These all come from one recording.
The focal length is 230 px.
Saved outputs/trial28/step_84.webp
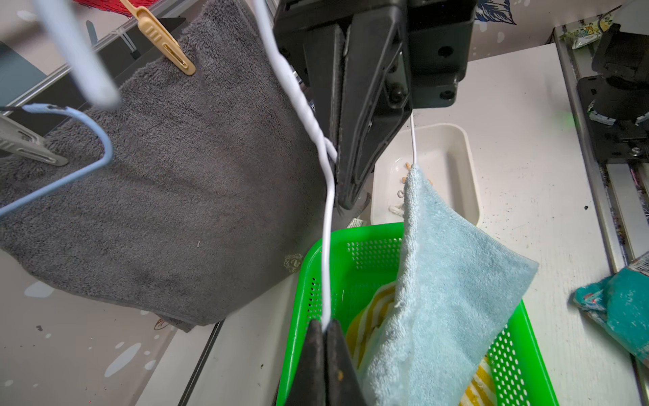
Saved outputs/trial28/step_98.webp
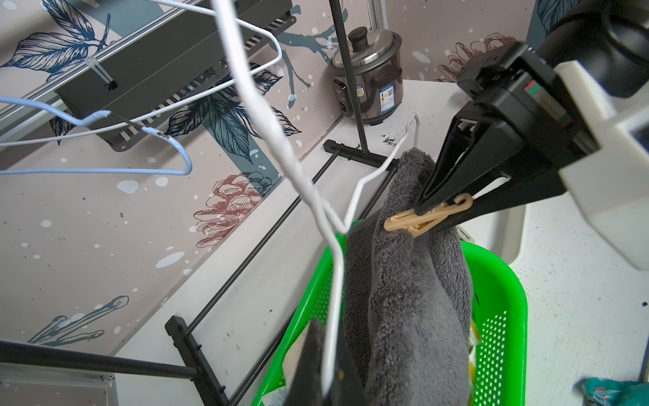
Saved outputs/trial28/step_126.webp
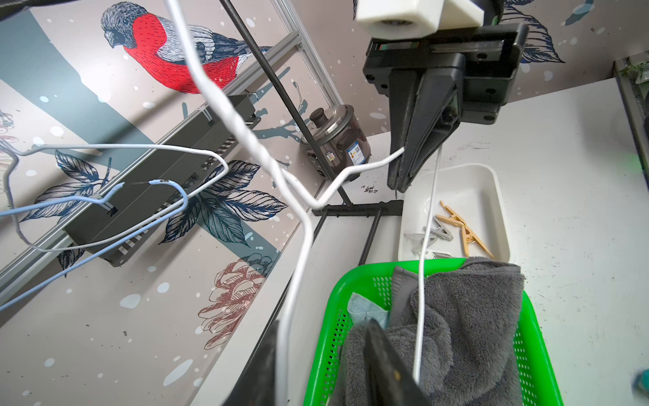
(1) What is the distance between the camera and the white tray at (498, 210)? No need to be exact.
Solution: about 0.38 m
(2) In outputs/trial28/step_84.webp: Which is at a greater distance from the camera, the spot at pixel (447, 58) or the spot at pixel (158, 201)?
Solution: the spot at pixel (158, 201)
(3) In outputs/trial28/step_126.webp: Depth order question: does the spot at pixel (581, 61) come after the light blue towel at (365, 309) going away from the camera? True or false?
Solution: true
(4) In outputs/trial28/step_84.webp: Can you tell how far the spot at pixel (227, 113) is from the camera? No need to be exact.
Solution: about 0.27 m
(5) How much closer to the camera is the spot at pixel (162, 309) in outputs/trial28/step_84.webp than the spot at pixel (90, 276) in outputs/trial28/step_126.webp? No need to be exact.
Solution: 0.10 m
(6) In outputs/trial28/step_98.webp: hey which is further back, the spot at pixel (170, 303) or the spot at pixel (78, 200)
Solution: the spot at pixel (170, 303)
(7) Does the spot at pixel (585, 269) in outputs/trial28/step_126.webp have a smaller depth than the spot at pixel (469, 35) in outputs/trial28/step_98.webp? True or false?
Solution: true
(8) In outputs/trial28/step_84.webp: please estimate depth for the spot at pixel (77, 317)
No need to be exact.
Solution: about 0.42 m
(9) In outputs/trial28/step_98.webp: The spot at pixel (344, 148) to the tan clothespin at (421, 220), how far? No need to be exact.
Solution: about 0.50 m
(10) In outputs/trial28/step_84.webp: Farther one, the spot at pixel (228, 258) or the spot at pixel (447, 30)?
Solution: the spot at pixel (228, 258)
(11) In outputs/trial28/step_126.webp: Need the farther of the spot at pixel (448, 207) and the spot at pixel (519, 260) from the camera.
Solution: the spot at pixel (448, 207)
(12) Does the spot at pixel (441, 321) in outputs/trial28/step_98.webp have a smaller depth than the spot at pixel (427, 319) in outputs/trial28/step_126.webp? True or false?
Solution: true
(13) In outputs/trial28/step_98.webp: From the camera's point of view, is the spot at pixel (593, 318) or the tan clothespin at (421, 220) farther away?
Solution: the spot at pixel (593, 318)
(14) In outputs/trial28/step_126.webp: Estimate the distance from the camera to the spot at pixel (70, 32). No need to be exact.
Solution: about 0.45 m
